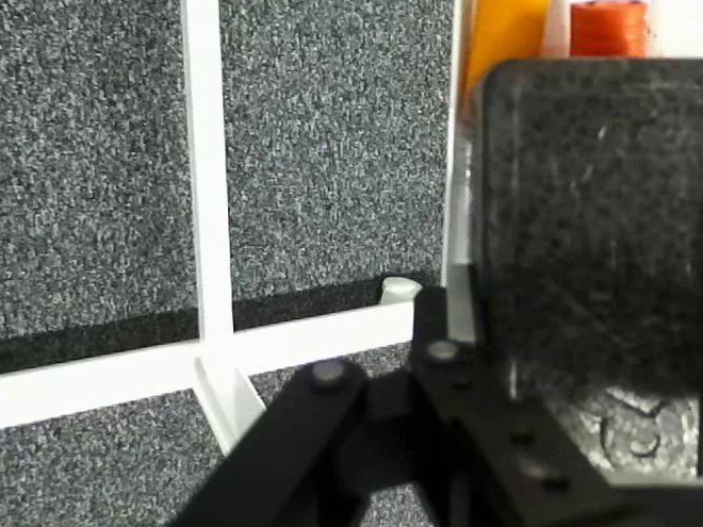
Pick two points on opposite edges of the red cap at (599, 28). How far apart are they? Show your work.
Real span ≈ 1.9 cm
Edge pixels: (569, 28), (649, 28)
Span in pixels = 649 − 569 = 80 px
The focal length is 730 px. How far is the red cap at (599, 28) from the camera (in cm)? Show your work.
Depth = focal length × real span ÷ span in pixels = 730 × 1.9 ÷ 80 = 17.3 cm
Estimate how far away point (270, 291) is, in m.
1.008
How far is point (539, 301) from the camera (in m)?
0.144
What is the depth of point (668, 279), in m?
0.144
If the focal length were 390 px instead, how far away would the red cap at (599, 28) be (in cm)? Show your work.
Depth = focal length × real span ÷ span in pixels = 390 × 1.9 ÷ 80 = 9.3 cm
